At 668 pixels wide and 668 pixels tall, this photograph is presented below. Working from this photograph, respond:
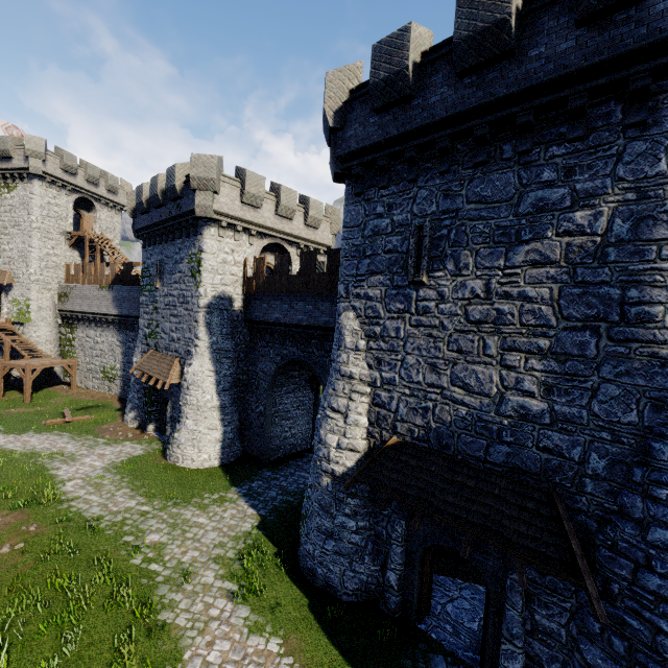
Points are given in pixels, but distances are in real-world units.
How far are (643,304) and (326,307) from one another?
38.1 feet

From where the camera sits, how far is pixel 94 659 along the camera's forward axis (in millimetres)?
8305

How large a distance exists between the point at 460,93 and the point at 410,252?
4.13 meters

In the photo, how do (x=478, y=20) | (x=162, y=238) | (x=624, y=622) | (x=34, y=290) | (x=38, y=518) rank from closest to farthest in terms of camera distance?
1. (x=624, y=622)
2. (x=478, y=20)
3. (x=38, y=518)
4. (x=162, y=238)
5. (x=34, y=290)

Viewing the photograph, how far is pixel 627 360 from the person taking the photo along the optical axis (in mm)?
6801

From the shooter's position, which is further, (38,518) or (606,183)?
(38,518)

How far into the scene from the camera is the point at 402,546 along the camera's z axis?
32.9 ft

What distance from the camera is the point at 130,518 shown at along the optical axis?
13.9 metres

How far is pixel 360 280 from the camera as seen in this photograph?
11352 mm

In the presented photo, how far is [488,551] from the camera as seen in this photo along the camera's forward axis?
8562 millimetres

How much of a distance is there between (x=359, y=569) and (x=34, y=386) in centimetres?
3537

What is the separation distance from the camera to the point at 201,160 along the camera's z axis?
17.6 m

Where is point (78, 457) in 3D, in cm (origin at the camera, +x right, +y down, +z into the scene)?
(-1451, 703, 1898)

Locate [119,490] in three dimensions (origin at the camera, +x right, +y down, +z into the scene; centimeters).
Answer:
(-1025, 746, 1596)

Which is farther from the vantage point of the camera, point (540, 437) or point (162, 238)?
point (162, 238)

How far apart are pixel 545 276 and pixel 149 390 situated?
24576 millimetres

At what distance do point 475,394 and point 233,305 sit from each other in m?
15.5

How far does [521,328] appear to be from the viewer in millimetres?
8094

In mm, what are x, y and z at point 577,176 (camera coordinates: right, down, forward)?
(5393, -3476, 7391)

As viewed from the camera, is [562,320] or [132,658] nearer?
[562,320]

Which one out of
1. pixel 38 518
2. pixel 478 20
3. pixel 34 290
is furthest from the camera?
pixel 34 290

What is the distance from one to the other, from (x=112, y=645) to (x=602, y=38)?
59.3 ft

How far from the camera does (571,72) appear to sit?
23.1 ft
